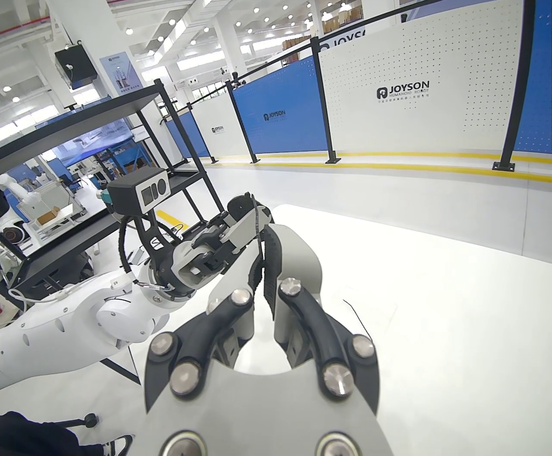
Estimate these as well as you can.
Q: Can you tell me which is farther away, point x=171, y=156 or point x=369, y=129?
A. point x=369, y=129
B. point x=171, y=156
A: B. point x=171, y=156
Q: Find the depth of point x=310, y=230.
A. 0.58 m
B. 1.26 m
C. 0.86 m
A: A. 0.58 m
Q: From the camera, how far is point x=358, y=96?
A. 4.12 m
B. 8.42 m
C. 0.98 m
D. 2.01 m
A: D. 2.01 m
